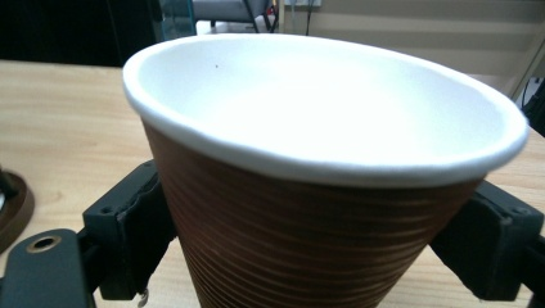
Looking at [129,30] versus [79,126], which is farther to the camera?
[129,30]

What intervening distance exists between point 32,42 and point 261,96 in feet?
5.044

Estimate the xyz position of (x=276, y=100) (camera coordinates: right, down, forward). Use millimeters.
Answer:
(2, -19, 99)

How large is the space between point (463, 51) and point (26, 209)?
5.708 ft

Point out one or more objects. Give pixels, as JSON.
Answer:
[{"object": "cup", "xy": [321, 128]}]

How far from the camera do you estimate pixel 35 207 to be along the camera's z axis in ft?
0.589

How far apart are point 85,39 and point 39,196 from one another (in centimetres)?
136.5

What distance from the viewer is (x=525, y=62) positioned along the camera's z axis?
1.382 metres

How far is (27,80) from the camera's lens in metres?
0.366

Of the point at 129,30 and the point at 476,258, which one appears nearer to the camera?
the point at 476,258

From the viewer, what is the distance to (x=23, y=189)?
17.8 centimetres

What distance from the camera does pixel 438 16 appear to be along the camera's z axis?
1316mm

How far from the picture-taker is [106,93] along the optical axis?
12.97 inches

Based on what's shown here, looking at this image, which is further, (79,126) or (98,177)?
(79,126)

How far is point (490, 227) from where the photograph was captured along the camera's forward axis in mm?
65

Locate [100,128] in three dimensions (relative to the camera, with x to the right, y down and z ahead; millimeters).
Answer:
(-160, -23, 261)

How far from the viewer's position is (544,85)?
3.457ft

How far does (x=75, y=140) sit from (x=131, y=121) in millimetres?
50
